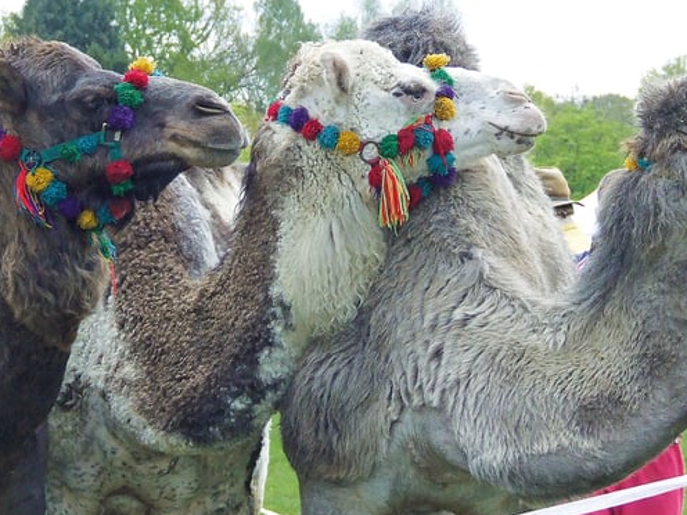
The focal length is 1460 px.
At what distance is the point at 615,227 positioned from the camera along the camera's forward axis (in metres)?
4.24

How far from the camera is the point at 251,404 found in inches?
178

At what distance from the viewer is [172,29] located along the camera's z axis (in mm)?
34826

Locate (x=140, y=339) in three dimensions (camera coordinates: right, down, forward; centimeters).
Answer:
(-66, 27, 476)

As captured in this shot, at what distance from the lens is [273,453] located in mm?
15515

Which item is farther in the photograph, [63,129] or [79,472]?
[79,472]

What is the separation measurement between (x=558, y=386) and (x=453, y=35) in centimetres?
168

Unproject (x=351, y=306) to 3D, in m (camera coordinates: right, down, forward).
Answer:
(0.02, 0.15, 4.58)

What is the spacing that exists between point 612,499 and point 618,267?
2.55 feet

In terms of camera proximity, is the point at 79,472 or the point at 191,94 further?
the point at 79,472

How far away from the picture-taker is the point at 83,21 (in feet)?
91.5

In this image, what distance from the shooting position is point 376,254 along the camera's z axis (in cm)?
462

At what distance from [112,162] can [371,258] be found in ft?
3.28

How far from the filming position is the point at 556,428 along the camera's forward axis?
4.11 metres

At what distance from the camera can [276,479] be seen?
13382 mm

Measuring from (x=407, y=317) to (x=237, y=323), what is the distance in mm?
533

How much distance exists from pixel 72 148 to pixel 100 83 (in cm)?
20

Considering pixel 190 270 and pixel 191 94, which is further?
pixel 190 270

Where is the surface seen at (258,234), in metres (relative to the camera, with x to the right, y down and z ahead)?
(-0.27, -0.07, 4.63)

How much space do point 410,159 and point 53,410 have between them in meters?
1.46

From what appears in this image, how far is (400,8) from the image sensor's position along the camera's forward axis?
5.62 metres
